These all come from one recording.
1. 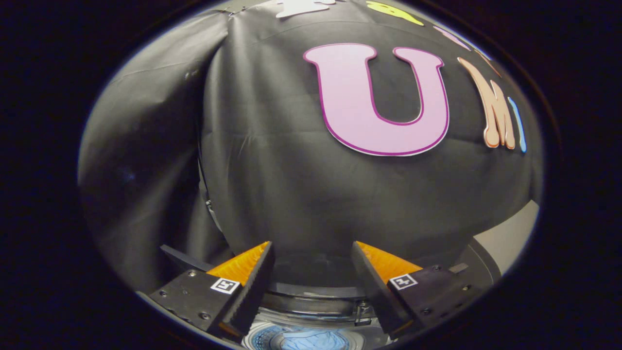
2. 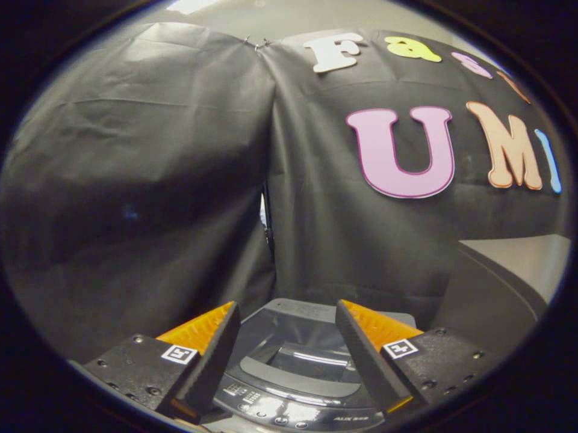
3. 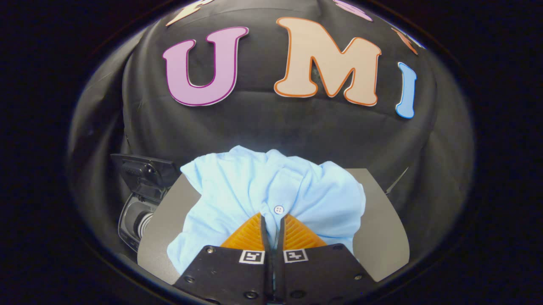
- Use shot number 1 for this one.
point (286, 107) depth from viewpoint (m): 0.243
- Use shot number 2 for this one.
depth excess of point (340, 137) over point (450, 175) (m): 0.091
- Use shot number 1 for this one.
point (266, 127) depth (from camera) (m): 0.259
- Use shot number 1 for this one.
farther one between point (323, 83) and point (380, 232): point (380, 232)
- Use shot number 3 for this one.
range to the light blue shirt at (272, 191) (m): 0.146
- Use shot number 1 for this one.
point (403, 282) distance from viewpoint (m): 0.061
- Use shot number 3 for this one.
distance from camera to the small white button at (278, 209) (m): 0.131
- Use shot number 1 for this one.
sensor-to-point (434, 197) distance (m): 0.241
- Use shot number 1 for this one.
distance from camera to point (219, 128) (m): 0.251
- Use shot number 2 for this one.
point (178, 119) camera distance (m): 0.337
